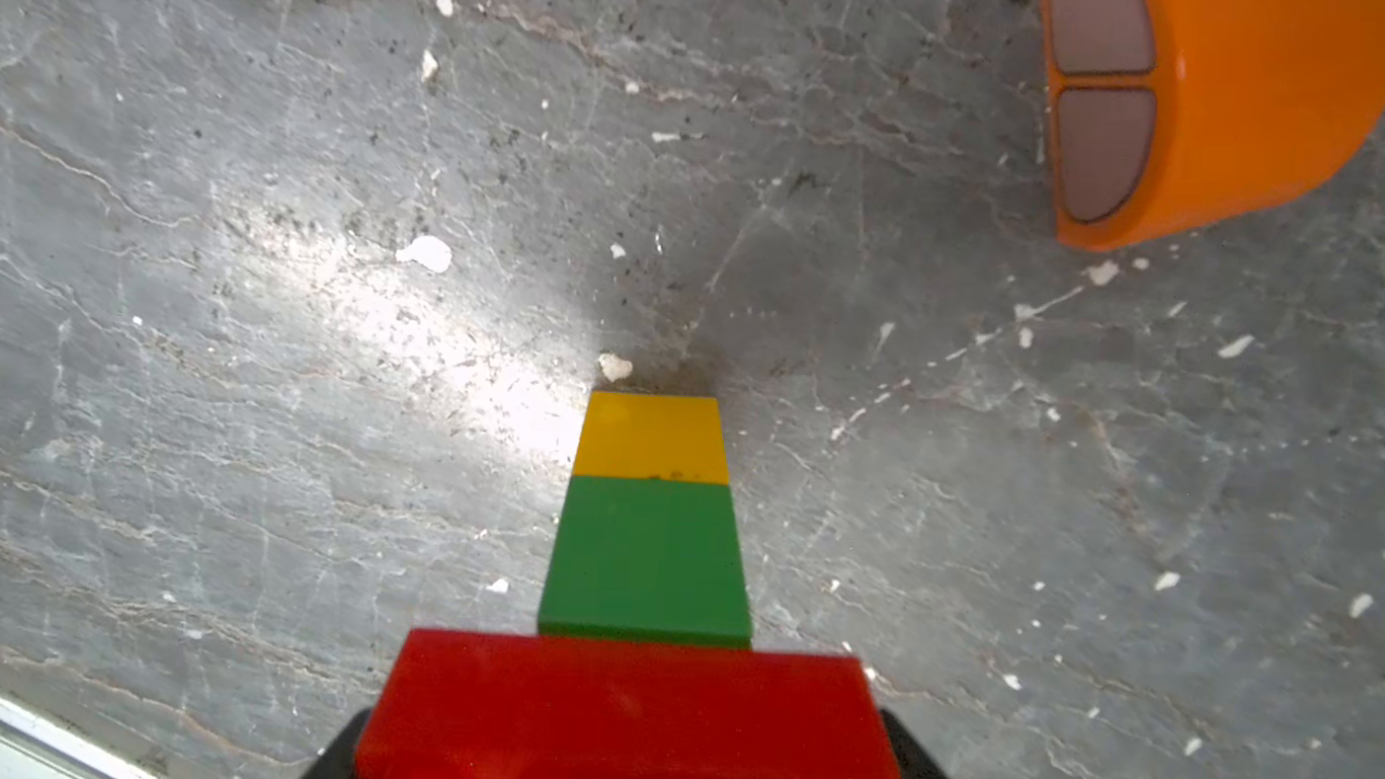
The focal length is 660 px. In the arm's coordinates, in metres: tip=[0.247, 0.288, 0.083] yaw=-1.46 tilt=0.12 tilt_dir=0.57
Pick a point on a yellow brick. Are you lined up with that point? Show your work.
Yellow brick: pixel (648, 432)
Spot straight below the gripper: (634, 742)
Gap right in the picture ~ -0.001 m
Gap up in the picture ~ 0.015 m
Picture right, in the arm's axes = (cos(yaw), sin(yaw)) = (cos(-1.46), sin(-1.46)) = (0.111, -0.994)
Picture up, in the arm's axes = (-sin(yaw), cos(yaw)) = (0.994, 0.111)
Move = gap right * picture right + gap up * picture up = -0.001 * (0.111, -0.994) + 0.015 * (0.994, 0.111) = (0.015, 0.003) m
New position = tip + move = (0.247, 0.288) + (0.015, 0.003) = (0.262, 0.291) m
Distance to move = sqrt(0.015**2 + 0.003**2) = 0.015 m
Lined up (within 0.02 m)? 0.015 < 0.02, so yes
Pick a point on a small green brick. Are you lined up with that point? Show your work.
Small green brick: pixel (648, 565)
Spot straight below the gripper: (634, 742)
Gap right in the picture ~ 0.000 m
Gap up in the picture ~ 0.012 m
Picture right, in the arm's axes = (cos(yaw), sin(yaw)) = (cos(-1.46), sin(-1.46)) = (0.111, -0.994)
Picture up, in the arm's axes = (-sin(yaw), cos(yaw)) = (0.994, 0.111)
Move = gap right * picture right + gap up * picture up = 0.000 * (0.111, -0.994) + 0.012 * (0.994, 0.111) = (0.012, 0.001) m
New position = tip + move = (0.247, 0.288) + (0.012, 0.001) = (0.259, 0.289) m
Distance to move = sqrt(0.012**2 + 0.001**2) = 0.012 m
Lined up (within 0.02 m)? 0.012 < 0.02, so yes
